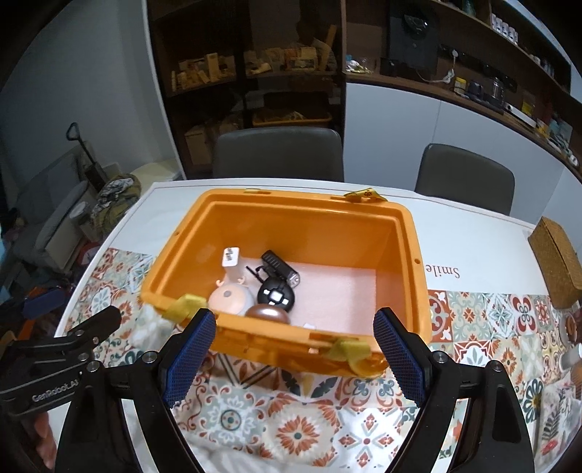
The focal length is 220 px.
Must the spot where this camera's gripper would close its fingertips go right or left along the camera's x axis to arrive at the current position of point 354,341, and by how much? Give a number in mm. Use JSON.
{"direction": "right", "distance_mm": 43}

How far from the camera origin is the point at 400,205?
0.887 ft

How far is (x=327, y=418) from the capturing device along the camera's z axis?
0.231 metres

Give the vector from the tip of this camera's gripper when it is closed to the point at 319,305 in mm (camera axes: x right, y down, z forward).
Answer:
(37, 46, 203)

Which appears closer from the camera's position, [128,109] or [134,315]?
[134,315]

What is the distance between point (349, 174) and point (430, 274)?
0.674 m

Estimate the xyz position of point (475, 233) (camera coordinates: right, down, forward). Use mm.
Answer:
(455, -43, 427)

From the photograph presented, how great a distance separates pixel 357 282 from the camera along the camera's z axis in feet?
1.145

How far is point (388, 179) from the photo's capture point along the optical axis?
3.009ft

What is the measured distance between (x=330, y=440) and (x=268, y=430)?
82 mm

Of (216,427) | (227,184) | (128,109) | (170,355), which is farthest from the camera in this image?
(128,109)

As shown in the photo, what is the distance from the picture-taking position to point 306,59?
713 millimetres

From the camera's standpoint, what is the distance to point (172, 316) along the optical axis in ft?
0.617

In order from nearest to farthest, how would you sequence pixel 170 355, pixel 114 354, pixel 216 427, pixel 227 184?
pixel 170 355 < pixel 216 427 < pixel 114 354 < pixel 227 184

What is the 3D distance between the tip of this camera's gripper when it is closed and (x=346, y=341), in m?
0.054

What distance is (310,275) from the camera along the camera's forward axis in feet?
1.205

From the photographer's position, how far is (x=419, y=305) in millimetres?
179

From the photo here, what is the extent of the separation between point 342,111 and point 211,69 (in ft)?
2.089

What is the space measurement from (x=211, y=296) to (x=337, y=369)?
0.210m

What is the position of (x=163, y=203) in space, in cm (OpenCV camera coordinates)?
(-37.9, -13.5, 56.0)

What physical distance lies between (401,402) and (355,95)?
2.946 ft

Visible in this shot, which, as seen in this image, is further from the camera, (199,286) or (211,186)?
(211,186)

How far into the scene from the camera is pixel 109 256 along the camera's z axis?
1.442 ft

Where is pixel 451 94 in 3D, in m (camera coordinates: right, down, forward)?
(0.735, -0.731, 0.653)

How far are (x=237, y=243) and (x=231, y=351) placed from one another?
177 mm

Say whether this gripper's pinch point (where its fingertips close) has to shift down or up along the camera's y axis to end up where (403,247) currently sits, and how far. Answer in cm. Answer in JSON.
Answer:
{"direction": "up", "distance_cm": 4.0}

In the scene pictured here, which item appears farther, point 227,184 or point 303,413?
point 227,184
